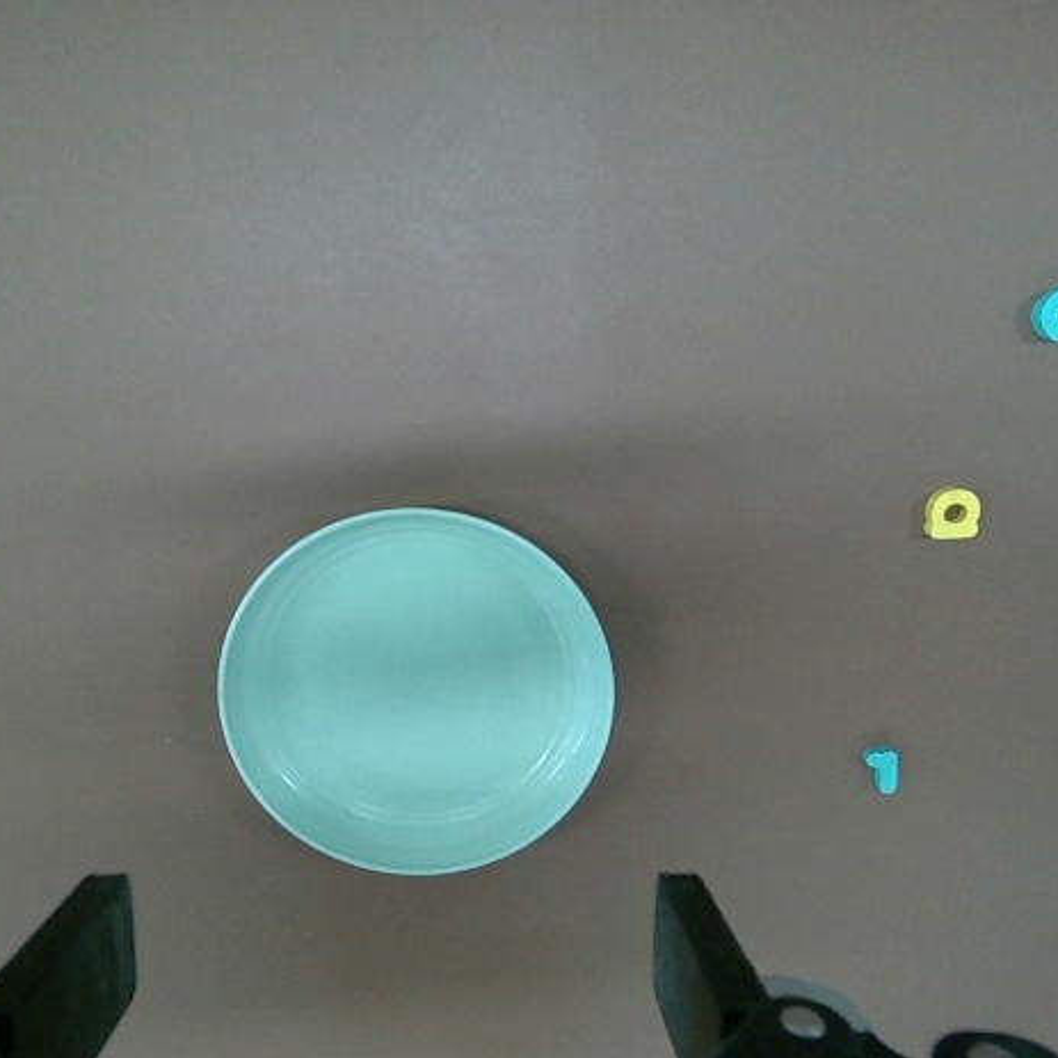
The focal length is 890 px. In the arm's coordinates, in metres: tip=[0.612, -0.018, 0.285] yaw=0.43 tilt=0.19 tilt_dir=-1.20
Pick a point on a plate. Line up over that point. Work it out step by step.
Plate: pixel (417, 668)
Where the gripper would land: (438, 529)
Error right in the image ≈ -0.013 m
Error up in the image ≈ -0.076 m
Image right, in the arm's axes = (cos(yaw), sin(yaw)) = (cos(0.43), sin(0.43)) = (0.909, 0.417)
Image up, in the arm's axes = (-sin(yaw), cos(yaw)) = (-0.417, 0.909)
Move = error right · image right + error up · image up = -0.013 · (0.909, 0.417) + (-0.076) · (-0.417, 0.909) = (0.020, -0.075) m
Target = tip + move = (0.612, -0.018) + (0.020, -0.075) = (0.632, -0.093) m
Length of the move = √(0.020² + (-0.075)²) = 0.078 m
Lined up before the move (within 0.02 m)? 0.078 ≥ 0.02, so no
